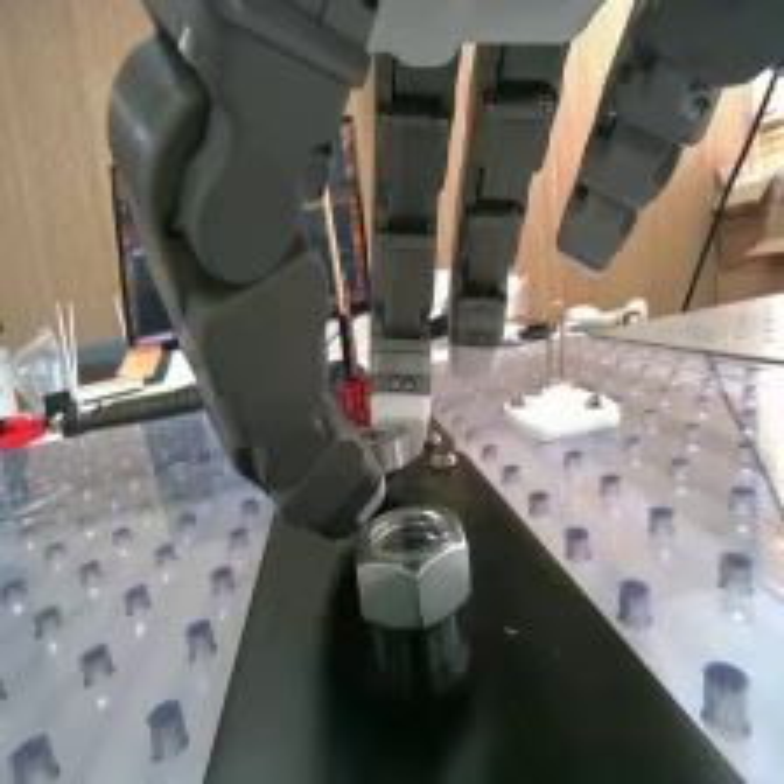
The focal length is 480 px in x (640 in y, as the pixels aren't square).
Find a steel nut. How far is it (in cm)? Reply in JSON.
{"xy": [414, 579], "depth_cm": 7.4}
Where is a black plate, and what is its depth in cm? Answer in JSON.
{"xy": [544, 673], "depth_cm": 7.8}
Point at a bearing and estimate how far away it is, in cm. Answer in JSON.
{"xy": [397, 446], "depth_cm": 14.5}
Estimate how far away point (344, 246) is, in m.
1.031
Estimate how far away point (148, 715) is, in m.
0.095
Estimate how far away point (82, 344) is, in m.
2.521
